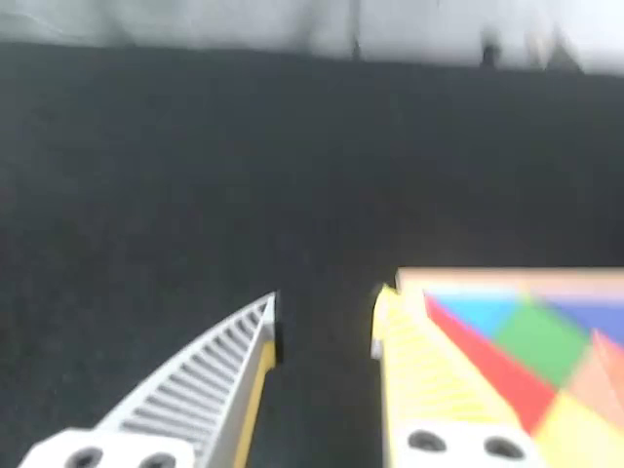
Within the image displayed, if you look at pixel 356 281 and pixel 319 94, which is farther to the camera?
pixel 319 94

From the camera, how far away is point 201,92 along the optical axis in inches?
12.93

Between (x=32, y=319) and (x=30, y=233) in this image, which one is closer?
(x=32, y=319)

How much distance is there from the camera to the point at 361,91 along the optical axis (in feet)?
1.090

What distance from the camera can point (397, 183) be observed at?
0.268 meters

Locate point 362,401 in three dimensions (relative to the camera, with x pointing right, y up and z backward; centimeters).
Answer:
(2.5, -7.1, -18.4)

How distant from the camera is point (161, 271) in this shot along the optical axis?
22.6cm

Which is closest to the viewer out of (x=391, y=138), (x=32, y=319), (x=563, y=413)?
(x=563, y=413)

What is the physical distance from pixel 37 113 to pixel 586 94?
398 mm

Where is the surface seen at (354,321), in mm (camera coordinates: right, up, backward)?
(25, -43, -208)

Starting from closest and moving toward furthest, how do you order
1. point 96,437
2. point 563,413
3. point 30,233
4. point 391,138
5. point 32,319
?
point 96,437 < point 563,413 < point 32,319 < point 30,233 < point 391,138

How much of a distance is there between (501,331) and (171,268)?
0.532 ft

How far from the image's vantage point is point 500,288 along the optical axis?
0.219m

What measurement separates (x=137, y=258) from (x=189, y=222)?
0.034 meters

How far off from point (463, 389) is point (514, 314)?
0.465 ft

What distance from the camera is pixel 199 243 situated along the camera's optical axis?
23.8cm

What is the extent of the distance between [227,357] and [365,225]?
0.527 feet

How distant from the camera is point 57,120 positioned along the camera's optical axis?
1.002ft

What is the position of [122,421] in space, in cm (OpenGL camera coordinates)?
(-3.1, -3.3, -7.7)

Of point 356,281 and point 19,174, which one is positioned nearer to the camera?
point 356,281

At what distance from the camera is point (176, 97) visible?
325mm

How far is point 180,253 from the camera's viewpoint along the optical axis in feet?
0.766

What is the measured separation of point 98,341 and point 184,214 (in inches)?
3.19
